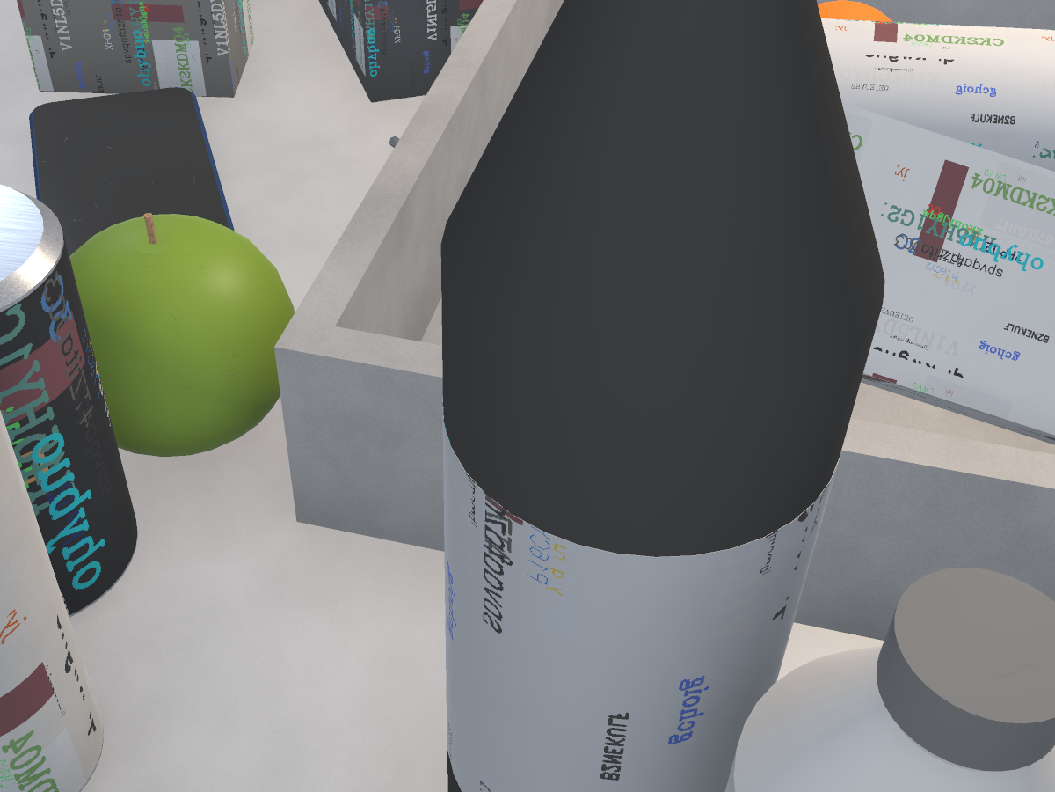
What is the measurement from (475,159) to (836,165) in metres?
0.34

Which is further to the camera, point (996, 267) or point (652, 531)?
point (996, 267)

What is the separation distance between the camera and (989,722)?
188mm

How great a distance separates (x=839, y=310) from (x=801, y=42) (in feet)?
0.14

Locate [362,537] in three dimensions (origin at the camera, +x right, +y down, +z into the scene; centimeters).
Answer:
(-5.4, 4.6, 41.3)

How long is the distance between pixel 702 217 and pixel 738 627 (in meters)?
0.09

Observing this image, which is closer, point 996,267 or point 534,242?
point 534,242

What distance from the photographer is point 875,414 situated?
0.46 m

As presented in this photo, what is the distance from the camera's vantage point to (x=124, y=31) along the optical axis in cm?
59.9

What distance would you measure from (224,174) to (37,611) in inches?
12.38

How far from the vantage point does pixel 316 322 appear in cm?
37.6

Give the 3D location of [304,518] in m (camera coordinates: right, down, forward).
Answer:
(-0.073, 0.040, 0.415)

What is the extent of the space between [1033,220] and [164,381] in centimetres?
26.8

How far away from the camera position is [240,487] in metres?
0.43

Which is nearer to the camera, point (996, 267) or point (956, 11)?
point (996, 267)

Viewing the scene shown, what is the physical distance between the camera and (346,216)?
21.65 inches

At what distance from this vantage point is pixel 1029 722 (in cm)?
18.7

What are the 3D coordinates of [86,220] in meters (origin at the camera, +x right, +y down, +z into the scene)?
(-0.184, -0.073, 0.526)

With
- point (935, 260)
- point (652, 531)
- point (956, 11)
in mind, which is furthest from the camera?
point (956, 11)

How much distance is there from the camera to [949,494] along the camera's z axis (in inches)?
13.56

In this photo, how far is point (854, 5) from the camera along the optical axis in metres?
0.56

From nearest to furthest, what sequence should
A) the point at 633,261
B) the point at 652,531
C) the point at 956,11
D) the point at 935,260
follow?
the point at 633,261 → the point at 652,531 → the point at 935,260 → the point at 956,11

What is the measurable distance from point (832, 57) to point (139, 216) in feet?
0.94
